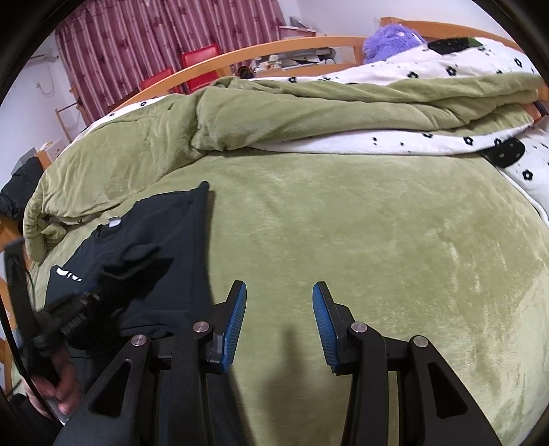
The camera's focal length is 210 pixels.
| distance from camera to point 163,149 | 45 cm |
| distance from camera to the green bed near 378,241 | 22 cm |
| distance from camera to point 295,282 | 21 cm |
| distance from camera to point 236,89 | 43 cm |
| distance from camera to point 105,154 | 45 cm |
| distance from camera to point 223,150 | 47 cm |
